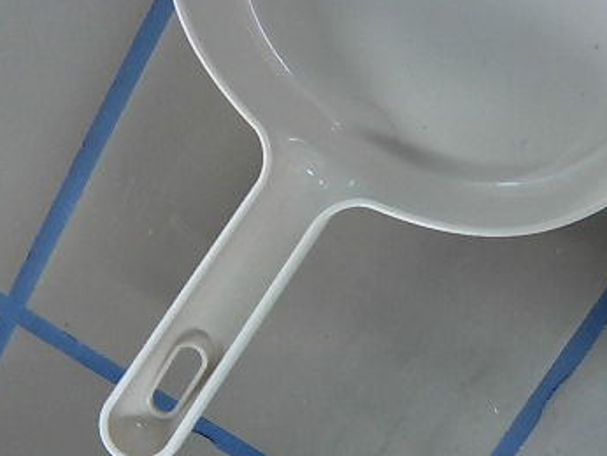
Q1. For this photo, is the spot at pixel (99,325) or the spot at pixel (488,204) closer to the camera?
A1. spot at pixel (488,204)

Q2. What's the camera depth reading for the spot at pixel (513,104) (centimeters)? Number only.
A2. 35.1

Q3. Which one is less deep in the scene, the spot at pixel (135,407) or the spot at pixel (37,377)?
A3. spot at pixel (135,407)

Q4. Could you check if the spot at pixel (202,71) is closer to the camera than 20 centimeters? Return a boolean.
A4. false

